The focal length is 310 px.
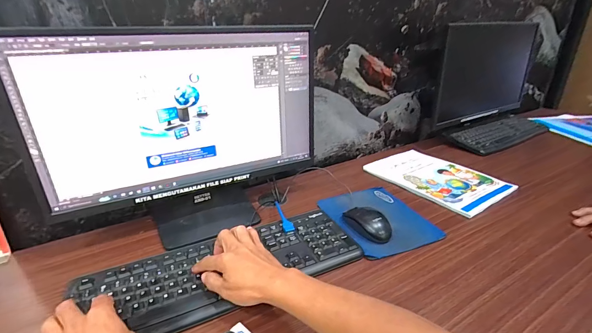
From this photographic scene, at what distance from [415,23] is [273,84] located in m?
0.564

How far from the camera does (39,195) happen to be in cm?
48.7

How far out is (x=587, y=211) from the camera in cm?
62.7

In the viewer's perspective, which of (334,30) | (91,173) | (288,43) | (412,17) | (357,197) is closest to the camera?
(91,173)

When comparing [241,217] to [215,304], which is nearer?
[215,304]

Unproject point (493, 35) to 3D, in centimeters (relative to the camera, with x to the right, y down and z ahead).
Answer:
(66.3, -43.9, 103.2)

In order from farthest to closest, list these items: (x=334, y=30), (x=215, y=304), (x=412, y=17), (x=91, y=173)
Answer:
(x=412, y=17) → (x=334, y=30) → (x=91, y=173) → (x=215, y=304)

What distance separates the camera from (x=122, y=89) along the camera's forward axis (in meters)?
0.489

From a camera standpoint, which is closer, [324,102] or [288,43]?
[288,43]

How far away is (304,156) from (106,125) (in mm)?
382

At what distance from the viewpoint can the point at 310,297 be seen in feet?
1.117

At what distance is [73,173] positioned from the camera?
1.621 ft

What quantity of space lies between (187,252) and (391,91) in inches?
29.36

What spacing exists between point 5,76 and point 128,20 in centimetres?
21.4

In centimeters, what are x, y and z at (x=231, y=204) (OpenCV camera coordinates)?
(-13.8, 8.2, 65.9)

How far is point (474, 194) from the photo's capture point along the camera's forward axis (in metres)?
0.697

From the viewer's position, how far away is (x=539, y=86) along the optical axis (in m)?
1.506

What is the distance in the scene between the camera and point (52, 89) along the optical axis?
0.450m

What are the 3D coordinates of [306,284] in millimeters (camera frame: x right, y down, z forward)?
(12, 137, 357)

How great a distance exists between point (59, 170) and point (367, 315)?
498 mm

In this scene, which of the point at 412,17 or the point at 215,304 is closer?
the point at 215,304

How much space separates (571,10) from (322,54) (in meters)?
1.398

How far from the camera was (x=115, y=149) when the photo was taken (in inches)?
20.18
